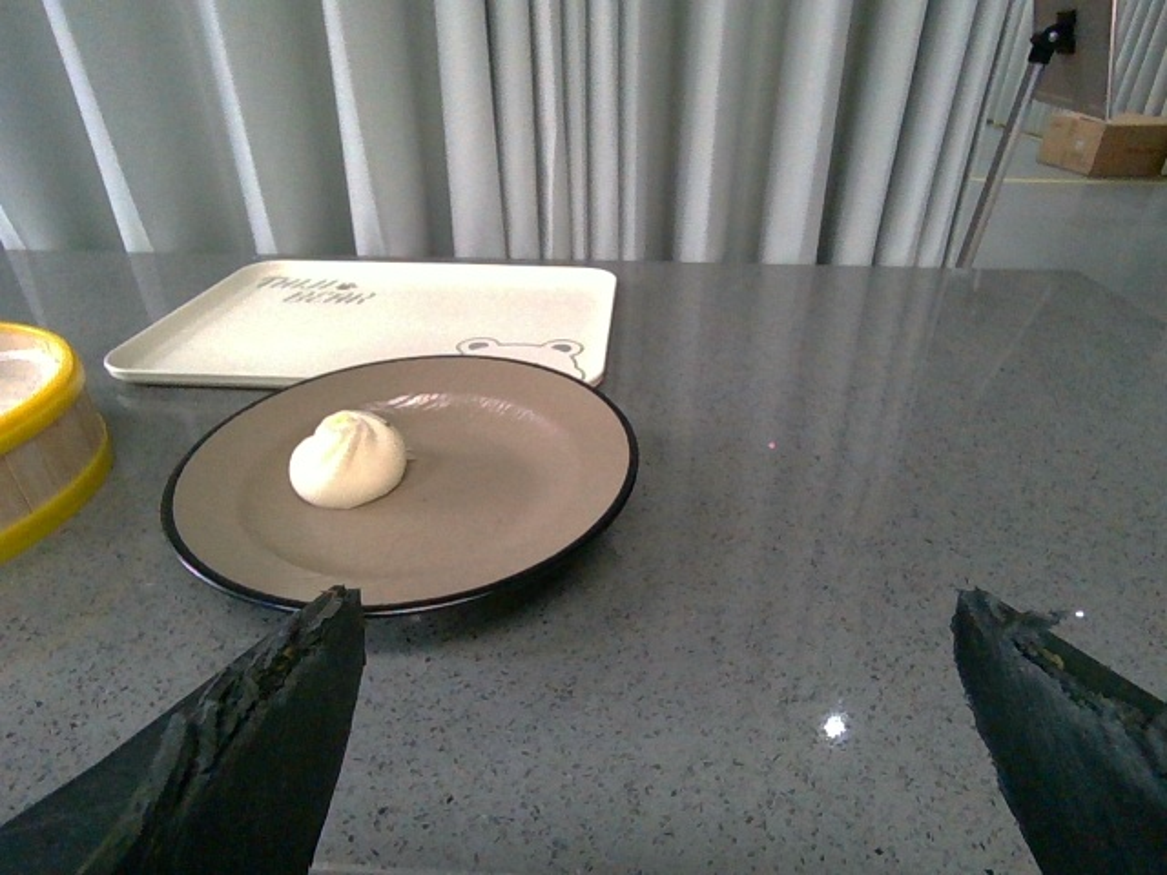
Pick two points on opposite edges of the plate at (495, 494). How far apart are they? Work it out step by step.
Real span ≈ 21.6 cm
Opposite edges: (168, 536), (636, 437)
Span in pixels = √((636 − 168)² + (536 − 437)²) = 478 px
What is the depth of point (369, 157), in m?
0.735
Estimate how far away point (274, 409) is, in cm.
40.1
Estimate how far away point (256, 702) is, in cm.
7.4
